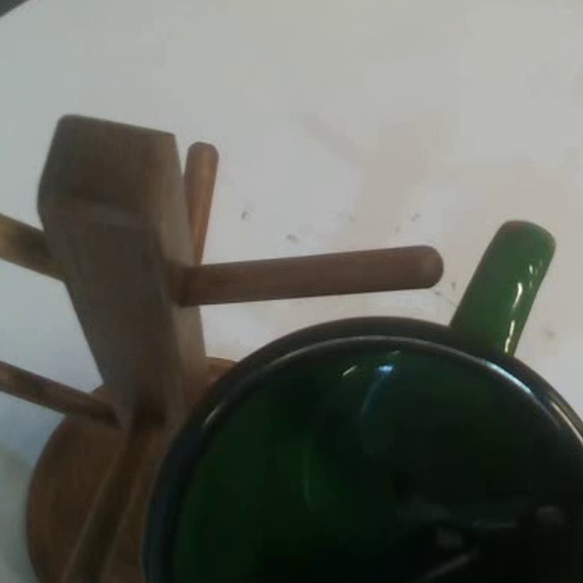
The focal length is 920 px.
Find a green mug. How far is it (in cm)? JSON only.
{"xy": [361, 432], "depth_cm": 20.8}
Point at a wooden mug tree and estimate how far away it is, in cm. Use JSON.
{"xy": [124, 218], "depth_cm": 17.9}
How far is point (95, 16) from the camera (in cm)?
53.8
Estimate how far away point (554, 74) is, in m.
0.571
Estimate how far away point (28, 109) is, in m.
0.510
